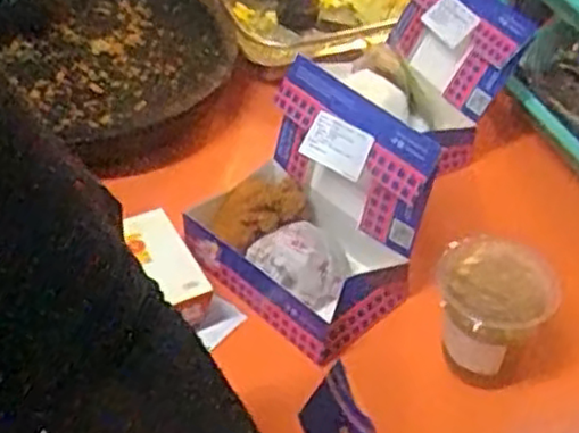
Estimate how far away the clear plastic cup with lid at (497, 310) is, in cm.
63.7
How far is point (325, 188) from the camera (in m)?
0.62
